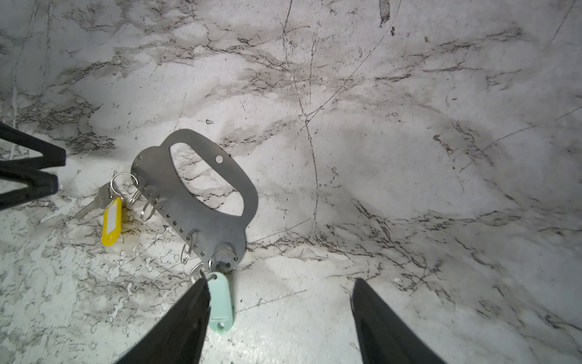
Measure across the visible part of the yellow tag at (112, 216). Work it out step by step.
True size: about 4.4 cm
Edge pixels: (110, 245), (114, 198)
Apparent size = sqrt((114 - 110)^2 + (245 - 198)^2) = 47 px
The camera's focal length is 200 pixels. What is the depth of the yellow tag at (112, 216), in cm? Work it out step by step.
Distance from the camera = focal length * true size / apparent size = 200 * 4.4 / 47 = 18.7 cm
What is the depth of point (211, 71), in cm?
22.1
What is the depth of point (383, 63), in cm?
19.0
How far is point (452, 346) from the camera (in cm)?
14.5
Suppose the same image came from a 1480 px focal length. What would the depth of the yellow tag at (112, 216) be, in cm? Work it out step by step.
Distance from the camera = focal length * true size / apparent size = 1480 * 4.4 / 47 = 138.6 cm
